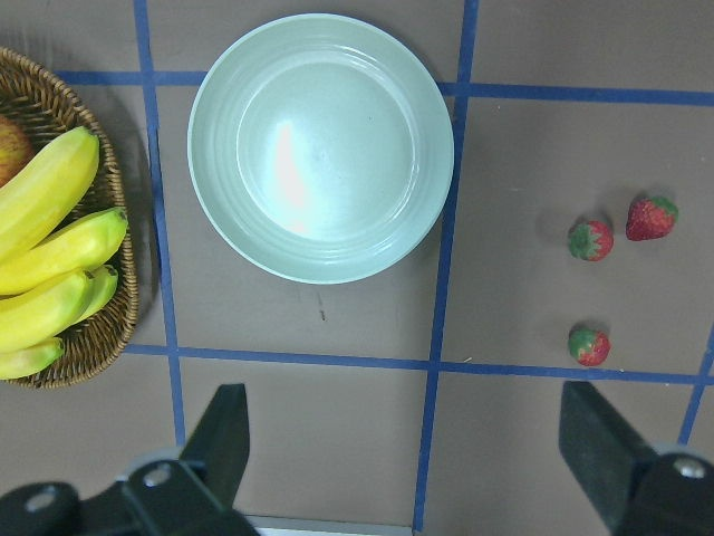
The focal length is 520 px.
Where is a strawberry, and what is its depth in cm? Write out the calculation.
Location: (653, 217)
Opposite edges: (652, 198), (652, 238)
Size in pixels = 238 − 198 = 40 px
Physical size ≈ 3.0 cm
Depth = focal length × physical size / size in pixels = 520 × 3.0 / 40 = 39.0 cm
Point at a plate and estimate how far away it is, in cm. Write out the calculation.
Location: (320, 139)
Opposite edges: (187, 148), (453, 148)
Size in pixels = 453 − 187 = 266 px
Physical size ≈ 19.5 cm
Depth = focal length × physical size / size in pixels = 520 × 19.5 / 266 = 38.1 cm
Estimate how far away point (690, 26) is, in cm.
36.7
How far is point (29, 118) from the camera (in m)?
0.403
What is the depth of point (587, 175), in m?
0.406
